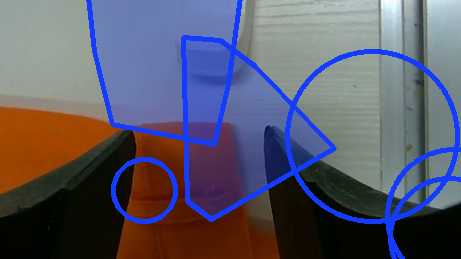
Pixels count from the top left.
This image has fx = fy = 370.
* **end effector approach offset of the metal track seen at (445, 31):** 39 millimeters
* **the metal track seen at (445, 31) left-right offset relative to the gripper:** 107 millimeters to the right
